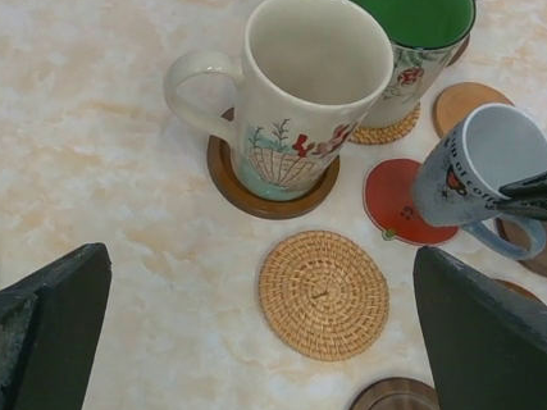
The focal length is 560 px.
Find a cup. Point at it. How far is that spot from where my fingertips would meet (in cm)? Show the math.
Where the fingertips would meet: pixel (257, 262), depth ≈ 14.9 cm
Cup: pixel (310, 74), depth ≈ 40.2 cm
Ahead = object depth - fingertip depth = 40.2 - 14.9 = 25.3 cm
Right of the fingertips ≈ 3.9 cm
Down from the fingertips ≈ -10.3 cm
Distance = √(ahead² + right² + down²) = √(25.3² + 3.9² + (-10.3)²) = 27.6 cm
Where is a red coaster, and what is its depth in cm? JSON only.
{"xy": [390, 180], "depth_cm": 47.0}
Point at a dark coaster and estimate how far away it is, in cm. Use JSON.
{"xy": [269, 209], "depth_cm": 43.2}
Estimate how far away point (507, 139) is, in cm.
37.3
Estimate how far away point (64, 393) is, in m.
0.12
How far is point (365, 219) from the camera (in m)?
0.45
